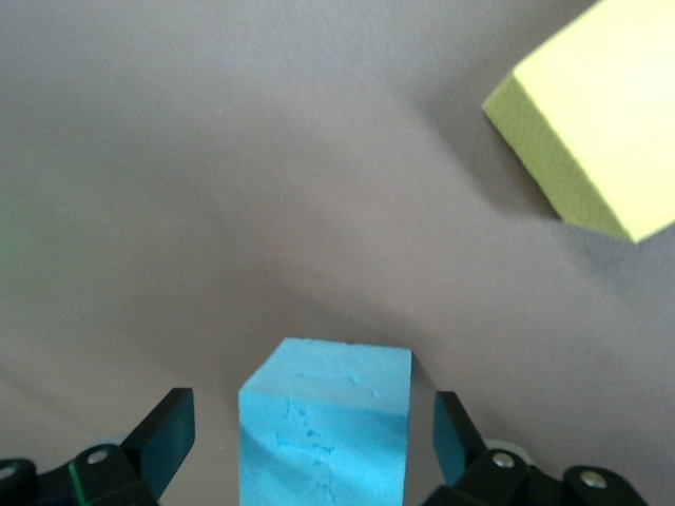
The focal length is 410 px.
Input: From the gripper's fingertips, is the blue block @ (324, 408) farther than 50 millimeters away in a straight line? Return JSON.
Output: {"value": false}
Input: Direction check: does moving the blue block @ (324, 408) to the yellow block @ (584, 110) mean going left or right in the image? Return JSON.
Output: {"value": "right"}
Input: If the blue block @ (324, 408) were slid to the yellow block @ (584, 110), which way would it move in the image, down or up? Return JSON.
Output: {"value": "up"}
